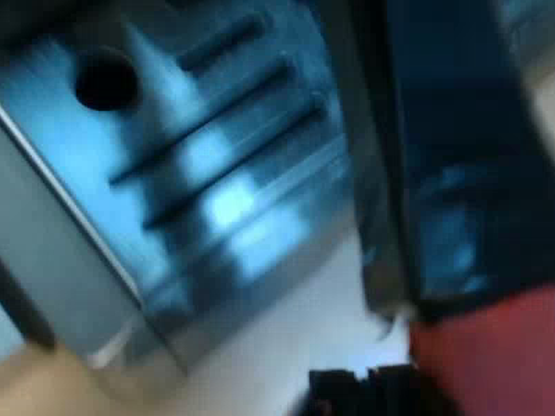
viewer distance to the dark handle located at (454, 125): 10.7 cm
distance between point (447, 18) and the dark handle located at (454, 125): 1.5 cm
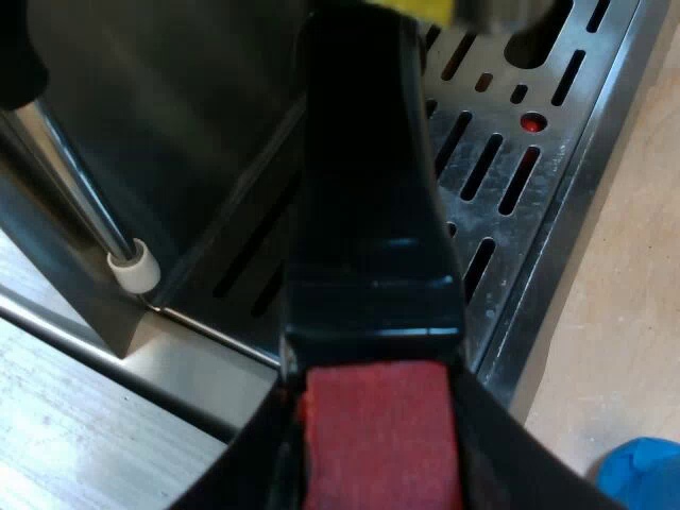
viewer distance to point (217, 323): 22.7 cm
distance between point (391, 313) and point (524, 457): 2.5 cm
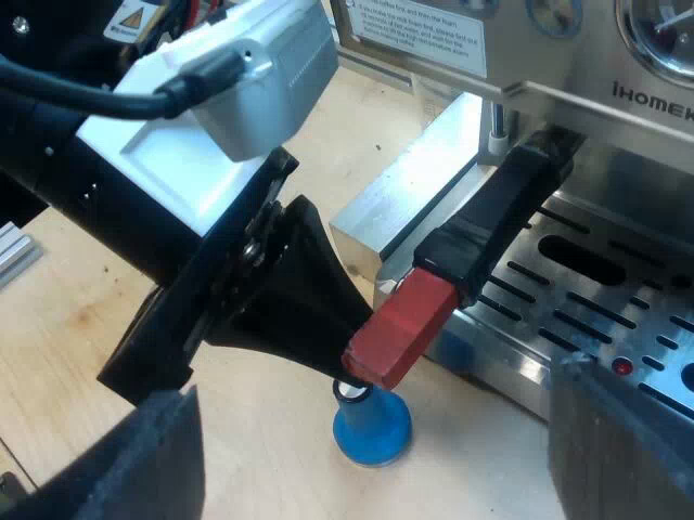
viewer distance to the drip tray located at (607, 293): 39.8 cm
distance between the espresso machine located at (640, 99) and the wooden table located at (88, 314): 46.2 cm
